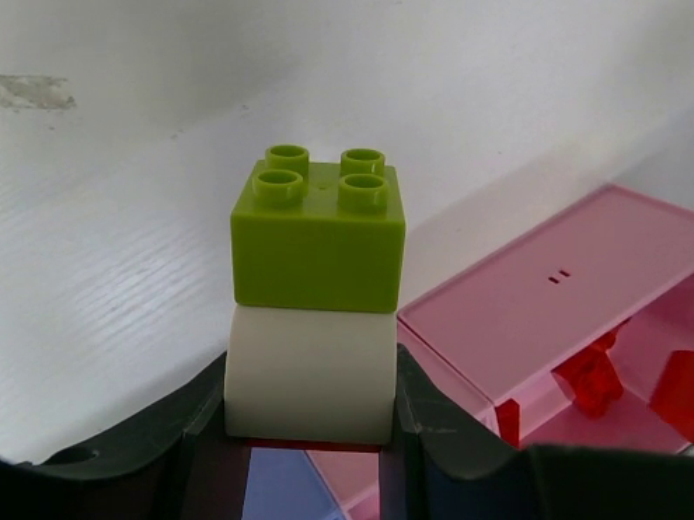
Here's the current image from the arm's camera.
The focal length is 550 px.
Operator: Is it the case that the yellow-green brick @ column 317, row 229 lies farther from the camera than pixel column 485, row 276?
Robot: Nope.
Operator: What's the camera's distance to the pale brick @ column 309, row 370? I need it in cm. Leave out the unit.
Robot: 10.1
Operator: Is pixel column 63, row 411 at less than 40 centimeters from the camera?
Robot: Yep.
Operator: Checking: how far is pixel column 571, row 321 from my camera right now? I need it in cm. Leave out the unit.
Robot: 24.4
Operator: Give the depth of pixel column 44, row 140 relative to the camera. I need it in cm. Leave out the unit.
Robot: 17.4
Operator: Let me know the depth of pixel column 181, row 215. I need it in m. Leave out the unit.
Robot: 0.206
